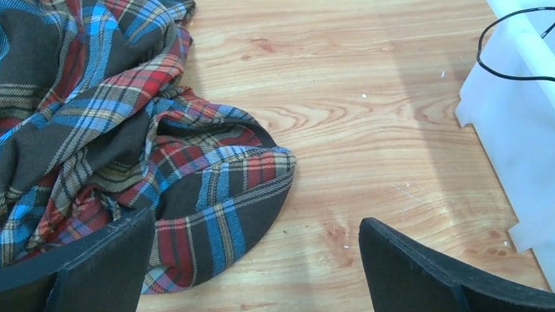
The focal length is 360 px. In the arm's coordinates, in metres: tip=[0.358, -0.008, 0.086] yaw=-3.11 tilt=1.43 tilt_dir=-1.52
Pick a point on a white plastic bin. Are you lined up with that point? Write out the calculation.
White plastic bin: at (538, 127)
Going straight down, the gripper lands at: (271, 274)
Gap right in the picture ~ 0.143 m
Gap up in the picture ~ 0.058 m
Picture right, in the arm's axes = (cos(yaw), sin(yaw)) = (cos(-3.11), sin(-3.11)) = (-1.000, -0.032)
Picture up, in the arm's axes = (-sin(yaw), cos(yaw)) = (0.032, -1.000)
Move = gap right * picture right + gap up * picture up = 0.143 * (-1.000, -0.032) + 0.058 * (0.032, -1.000) = (-0.141, -0.063) m
Goal = tip + move = (0.358, -0.008) + (-0.141, -0.063) = (0.217, -0.071) m
Length of the move = sqrt((-0.141)**2 + (-0.063)**2) = 0.154 m
Lined up (within 0.02 m)? 0.154 >= 0.02, so no
